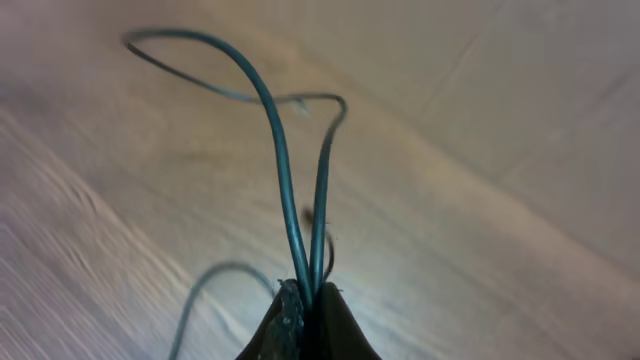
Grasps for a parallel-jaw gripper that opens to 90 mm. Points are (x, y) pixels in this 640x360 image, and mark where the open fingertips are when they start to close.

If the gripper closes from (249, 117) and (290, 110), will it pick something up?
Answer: Yes

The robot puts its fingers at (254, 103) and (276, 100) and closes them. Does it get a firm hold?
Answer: Yes

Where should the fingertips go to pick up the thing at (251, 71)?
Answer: [[252, 105], [279, 101]]

